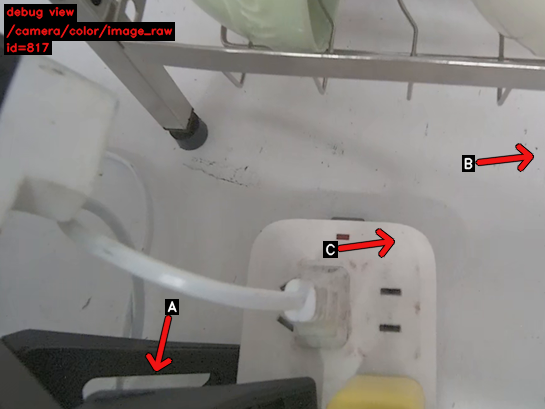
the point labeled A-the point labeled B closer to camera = the point labeled A
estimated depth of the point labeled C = 178 mm
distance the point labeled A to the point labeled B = 187 mm
